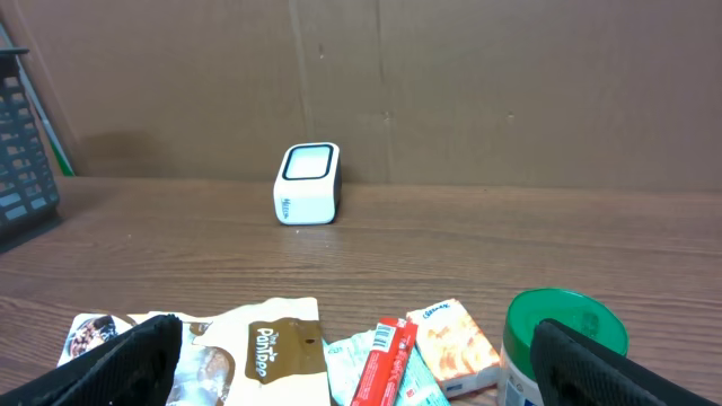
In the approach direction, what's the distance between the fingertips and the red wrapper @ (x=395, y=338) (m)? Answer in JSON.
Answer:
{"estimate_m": 0.146}
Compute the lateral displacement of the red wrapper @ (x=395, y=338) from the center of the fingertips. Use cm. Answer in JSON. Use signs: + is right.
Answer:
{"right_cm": 2.9}
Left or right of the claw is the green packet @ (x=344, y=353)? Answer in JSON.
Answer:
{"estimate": "left"}
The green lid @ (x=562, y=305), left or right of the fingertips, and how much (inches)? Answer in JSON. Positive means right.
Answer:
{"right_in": 5.1}
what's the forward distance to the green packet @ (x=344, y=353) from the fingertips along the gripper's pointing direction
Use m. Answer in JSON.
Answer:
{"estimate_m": 0.146}
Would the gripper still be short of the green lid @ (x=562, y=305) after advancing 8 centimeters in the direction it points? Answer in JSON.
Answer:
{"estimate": true}
